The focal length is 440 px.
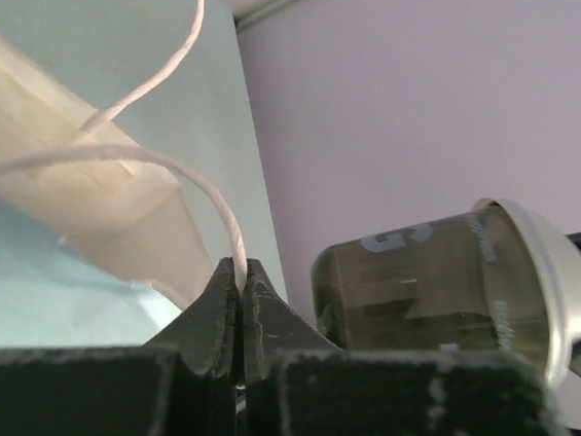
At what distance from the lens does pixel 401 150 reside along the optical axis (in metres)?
0.825

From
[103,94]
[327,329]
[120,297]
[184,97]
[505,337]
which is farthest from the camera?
[184,97]

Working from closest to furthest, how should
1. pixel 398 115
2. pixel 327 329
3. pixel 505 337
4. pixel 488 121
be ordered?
1. pixel 505 337
2. pixel 327 329
3. pixel 488 121
4. pixel 398 115

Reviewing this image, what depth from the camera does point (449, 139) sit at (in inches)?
30.95

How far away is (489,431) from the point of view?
0.031m

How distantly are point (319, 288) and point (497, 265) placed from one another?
2.99 inches

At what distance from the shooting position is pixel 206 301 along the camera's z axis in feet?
0.340

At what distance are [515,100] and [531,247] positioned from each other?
2.111 feet

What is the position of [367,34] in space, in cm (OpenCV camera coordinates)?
(14.4, -34.7, 85.1)

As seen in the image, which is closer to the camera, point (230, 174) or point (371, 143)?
point (230, 174)

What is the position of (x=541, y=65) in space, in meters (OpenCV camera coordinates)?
(0.388, -0.238, 0.726)

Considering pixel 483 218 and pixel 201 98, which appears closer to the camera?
pixel 483 218

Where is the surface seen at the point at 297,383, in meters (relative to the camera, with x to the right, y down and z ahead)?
(0.000, 0.012, 0.032)

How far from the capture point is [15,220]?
1.340 ft

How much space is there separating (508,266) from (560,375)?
46 millimetres

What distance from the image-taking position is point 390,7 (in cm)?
83.1

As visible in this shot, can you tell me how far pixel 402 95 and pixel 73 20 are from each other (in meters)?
0.559

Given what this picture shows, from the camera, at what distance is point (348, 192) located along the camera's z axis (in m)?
0.870

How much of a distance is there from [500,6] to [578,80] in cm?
17.1

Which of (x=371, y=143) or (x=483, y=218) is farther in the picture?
(x=371, y=143)

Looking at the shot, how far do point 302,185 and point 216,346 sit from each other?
840 millimetres

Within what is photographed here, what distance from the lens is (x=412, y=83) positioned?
32.05 inches

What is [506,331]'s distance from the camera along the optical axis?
7.29 inches
